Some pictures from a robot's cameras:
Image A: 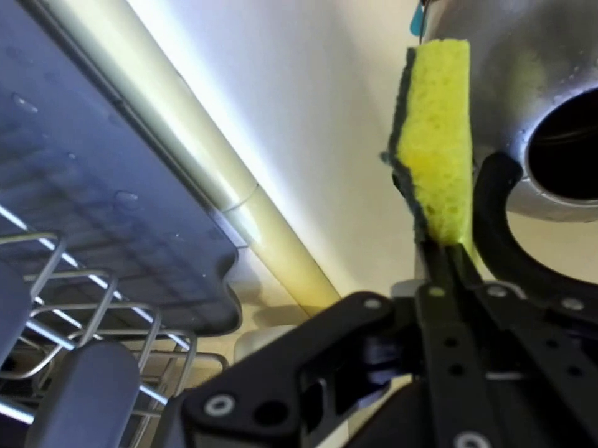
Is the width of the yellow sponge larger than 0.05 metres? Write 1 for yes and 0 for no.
0

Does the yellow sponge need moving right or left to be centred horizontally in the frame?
Left.

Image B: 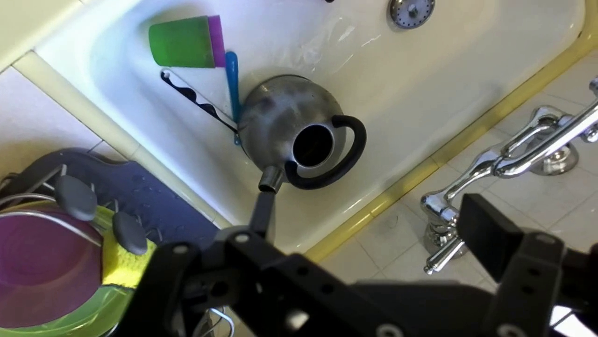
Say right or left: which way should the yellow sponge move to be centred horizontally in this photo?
Right.

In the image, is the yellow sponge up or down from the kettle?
Down.

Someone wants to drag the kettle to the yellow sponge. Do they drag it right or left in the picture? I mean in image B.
Left.

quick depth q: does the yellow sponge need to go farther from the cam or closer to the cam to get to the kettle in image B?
Farther.

